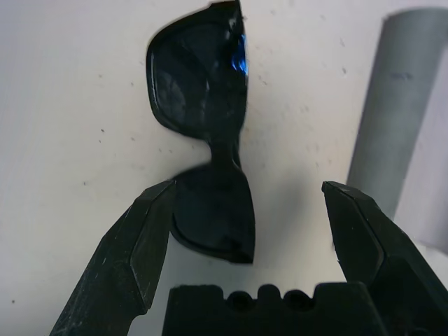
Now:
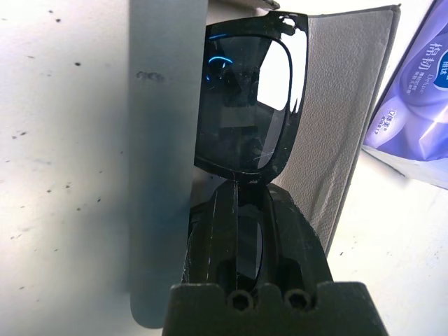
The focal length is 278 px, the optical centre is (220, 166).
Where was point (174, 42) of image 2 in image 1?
[422, 67]
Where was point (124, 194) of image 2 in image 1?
[347, 163]
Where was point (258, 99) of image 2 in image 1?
out of view
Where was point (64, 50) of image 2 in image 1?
[346, 70]
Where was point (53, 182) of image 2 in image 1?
[316, 146]
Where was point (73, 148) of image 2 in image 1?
[331, 127]
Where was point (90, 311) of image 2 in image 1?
[303, 242]
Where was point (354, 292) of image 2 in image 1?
on the gripper
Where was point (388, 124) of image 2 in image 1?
out of view
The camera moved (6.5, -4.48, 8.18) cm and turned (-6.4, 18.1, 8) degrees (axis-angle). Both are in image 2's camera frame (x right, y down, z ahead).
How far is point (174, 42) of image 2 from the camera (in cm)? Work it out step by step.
In image 1: (422, 67)
Lens distortion: small
With the camera's turn undone = (422, 67) rotated by (6.4, -18.1, -8) degrees = (301, 29)
Parallax in x = 301 - 174 = 127 px
Pixels from centre = 301 - 220 = 81 px
Depth = (focal length × move right - pixels from centre × move ahead) / parallax = (278 × 6.5 - 81 × 8.18) / 127 = (1807 - 662.58) / 127 = 1144.42 / 127 = 9.0 cm
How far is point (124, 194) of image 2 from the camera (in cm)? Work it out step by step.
In image 1: (347, 163)
Lens distortion: small
With the camera's turn undone = (347, 163) rotated by (6.4, -18.1, -8) degrees = (249, 123)
Parallax in x = 249 - 124 = 125 px
Pixels from centre = 249 - 220 = 29 px
Depth = (focal length × move right - pixels from centre × move ahead) / parallax = (278 × 6.5 - 29 × 8.18) / 125 = (1807 - 237.22) / 125 = 1569.78 / 125 = 12.6 cm
